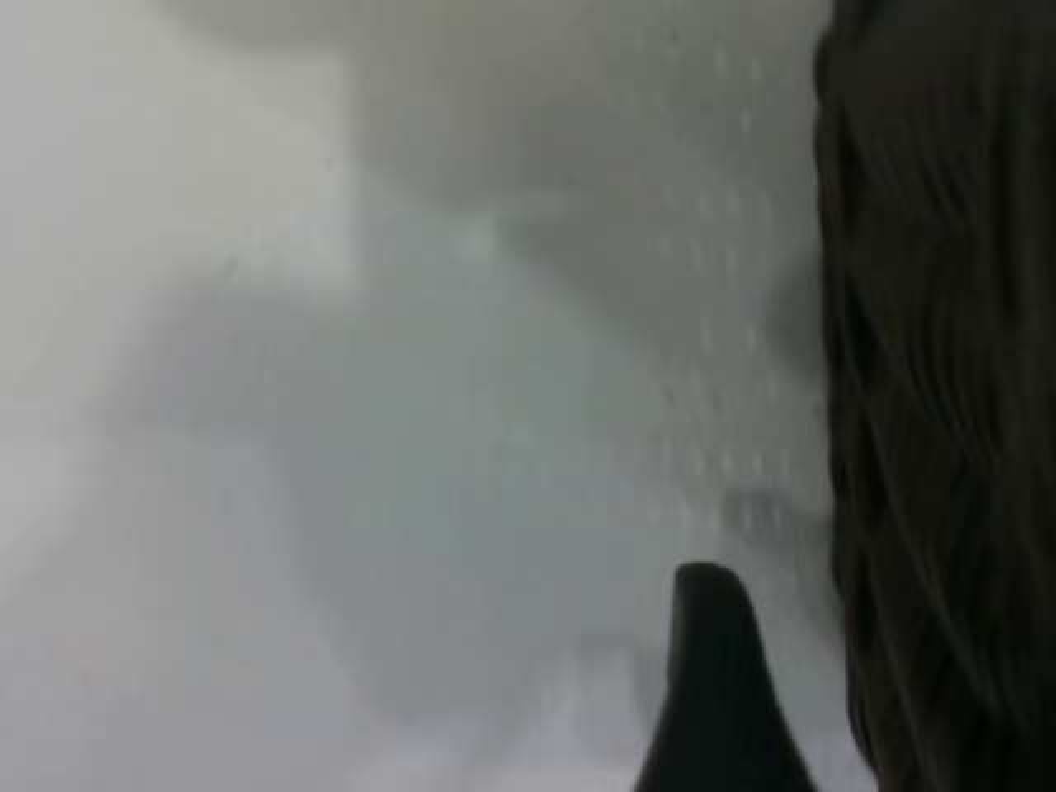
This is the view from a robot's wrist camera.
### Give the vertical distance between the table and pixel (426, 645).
Its height is 0.000 meters.

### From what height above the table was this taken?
The camera is at 0.167 meters.

